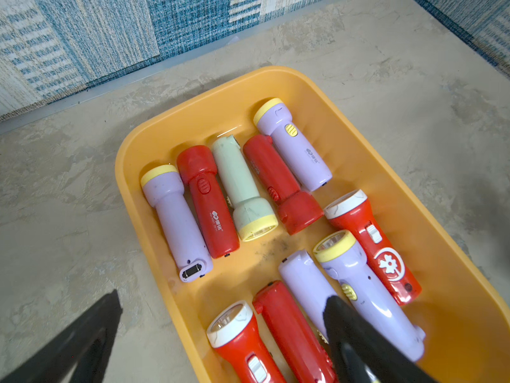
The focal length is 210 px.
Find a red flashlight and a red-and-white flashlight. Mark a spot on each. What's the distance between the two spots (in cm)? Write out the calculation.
Red flashlight: pixel (298, 210), depth ≈ 23.3 cm
Red-and-white flashlight: pixel (232, 333), depth ≈ 18.9 cm
Offset across the image ≈ 12.1 cm
Depth offset = 23.3 - 18.9 = 4.4 cm
Distance = √(offset across the image² + depth offset²) = √(12.1² + 4.4²) = 12.9 cm
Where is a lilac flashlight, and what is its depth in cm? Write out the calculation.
Position in the image: (160, 181)
Opposite edges: (154, 168), (201, 276)
Size in the image = √((201 - 154)² + (276 - 168)²) = 118 px
Actual size ≈ 11.9 cm
Depth = focal length × actual size / size in the image = 210 × 11.9 / 118 = 21.2 cm
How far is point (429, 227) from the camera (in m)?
0.206
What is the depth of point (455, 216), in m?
0.277
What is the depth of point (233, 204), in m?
0.245
